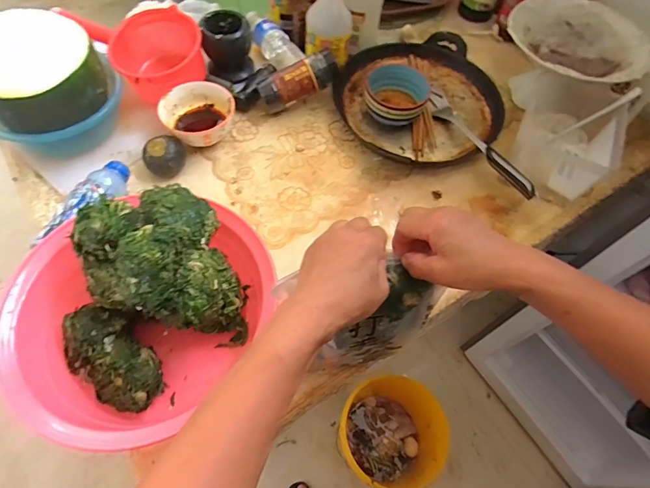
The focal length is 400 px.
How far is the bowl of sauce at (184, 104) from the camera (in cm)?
73.3
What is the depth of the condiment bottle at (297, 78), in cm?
78.0
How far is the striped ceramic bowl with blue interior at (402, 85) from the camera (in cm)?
78.0
